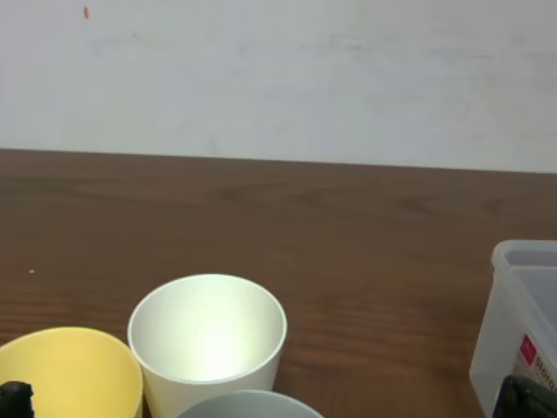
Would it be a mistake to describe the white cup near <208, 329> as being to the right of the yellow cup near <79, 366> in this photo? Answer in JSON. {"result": "no"}
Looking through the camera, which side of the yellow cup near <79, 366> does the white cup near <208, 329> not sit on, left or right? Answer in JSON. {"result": "left"}
